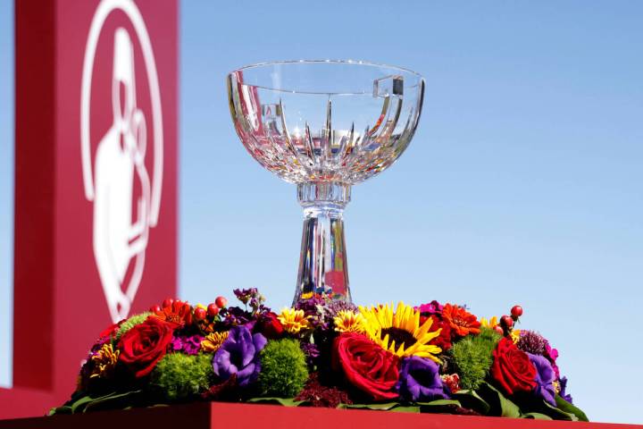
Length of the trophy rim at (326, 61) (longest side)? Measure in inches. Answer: Roughly 8.2in
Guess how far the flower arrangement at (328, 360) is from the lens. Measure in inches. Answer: Roughly 59.8in
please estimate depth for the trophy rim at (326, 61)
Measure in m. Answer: Roughly 1.648m
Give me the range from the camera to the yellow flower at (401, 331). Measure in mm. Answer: Roughly 1570mm
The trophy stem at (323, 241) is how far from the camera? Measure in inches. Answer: Roughly 64.7in
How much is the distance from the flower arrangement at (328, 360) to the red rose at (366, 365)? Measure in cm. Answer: Roughly 4.9cm
